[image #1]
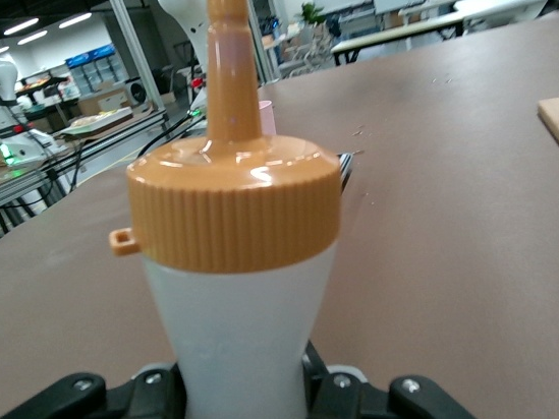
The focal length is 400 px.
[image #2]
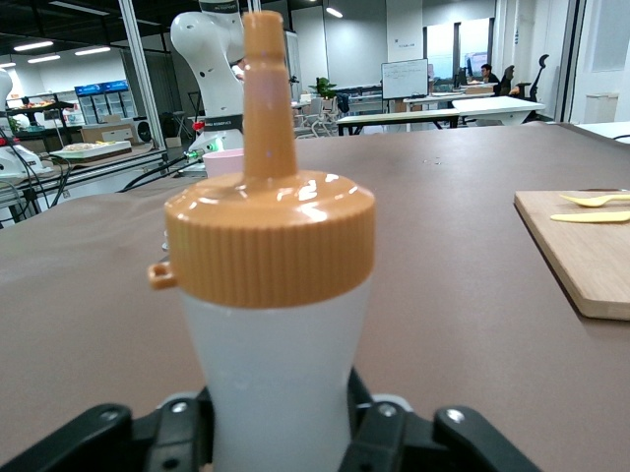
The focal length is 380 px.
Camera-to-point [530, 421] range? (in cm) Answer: 21.4
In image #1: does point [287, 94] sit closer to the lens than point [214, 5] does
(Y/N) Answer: N
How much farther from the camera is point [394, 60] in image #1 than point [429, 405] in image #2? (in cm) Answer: 110.7
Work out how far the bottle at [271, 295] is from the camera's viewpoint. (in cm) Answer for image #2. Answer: 7.5
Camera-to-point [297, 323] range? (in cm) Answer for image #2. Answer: 7.9
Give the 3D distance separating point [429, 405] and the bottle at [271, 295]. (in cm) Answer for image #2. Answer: 19.6
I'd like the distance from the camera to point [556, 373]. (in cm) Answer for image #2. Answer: 24.5
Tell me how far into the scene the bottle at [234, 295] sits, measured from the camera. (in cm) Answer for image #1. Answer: 7.9
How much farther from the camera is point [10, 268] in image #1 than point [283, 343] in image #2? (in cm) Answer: 48.7
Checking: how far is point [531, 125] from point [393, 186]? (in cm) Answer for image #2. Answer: 101.3
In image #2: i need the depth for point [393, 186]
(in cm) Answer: 73.6
